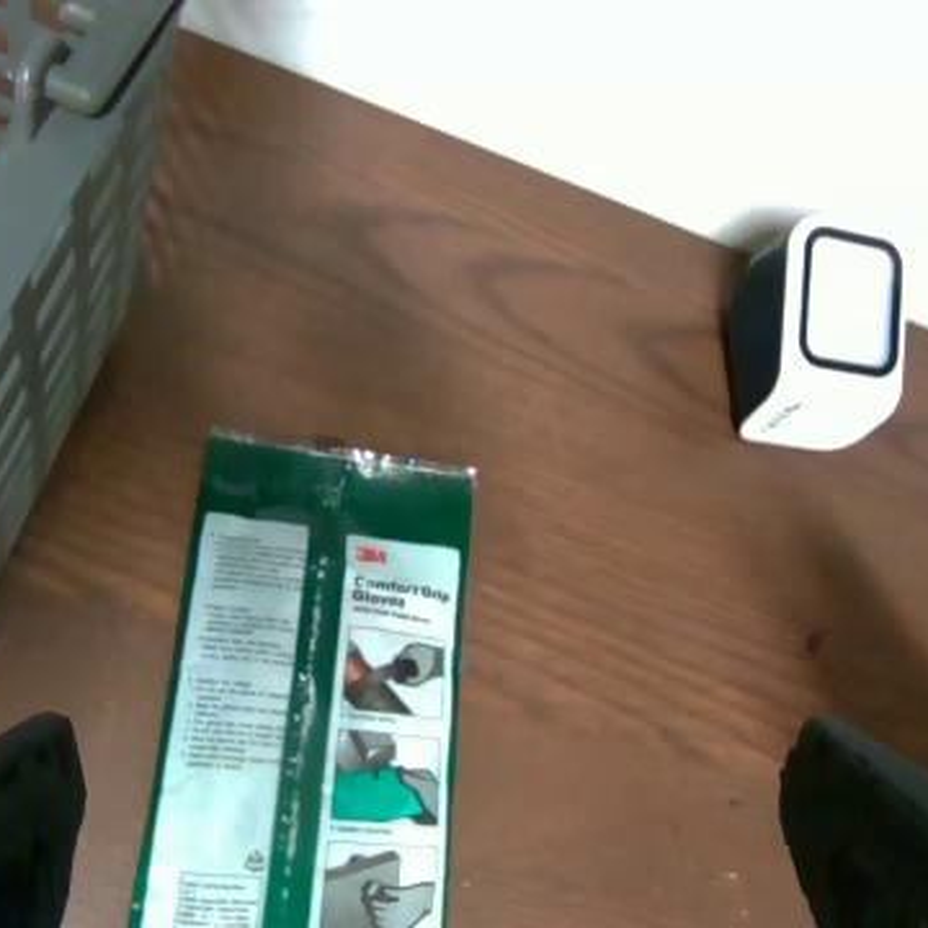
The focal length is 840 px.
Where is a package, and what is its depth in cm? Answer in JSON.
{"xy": [297, 839], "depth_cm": 37.6}
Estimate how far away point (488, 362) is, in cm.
50.0
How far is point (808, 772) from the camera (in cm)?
9.1
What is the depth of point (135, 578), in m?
0.397
